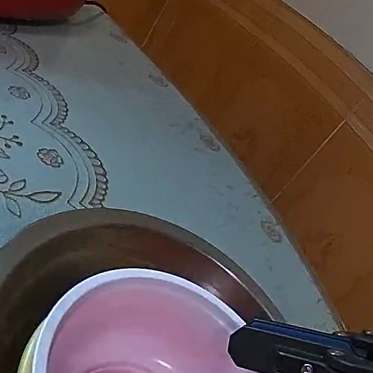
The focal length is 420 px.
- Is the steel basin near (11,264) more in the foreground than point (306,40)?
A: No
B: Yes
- B: Yes
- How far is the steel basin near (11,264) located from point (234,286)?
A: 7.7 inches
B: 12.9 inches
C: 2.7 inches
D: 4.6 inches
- D: 4.6 inches
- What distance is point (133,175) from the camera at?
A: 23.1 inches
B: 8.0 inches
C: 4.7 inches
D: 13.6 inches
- D: 13.6 inches
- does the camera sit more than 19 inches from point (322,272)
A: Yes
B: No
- A: Yes
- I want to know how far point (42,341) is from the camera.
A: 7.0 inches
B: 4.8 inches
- B: 4.8 inches
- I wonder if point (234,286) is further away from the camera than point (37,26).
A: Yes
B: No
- B: No
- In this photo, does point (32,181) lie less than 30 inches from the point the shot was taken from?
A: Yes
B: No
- A: Yes
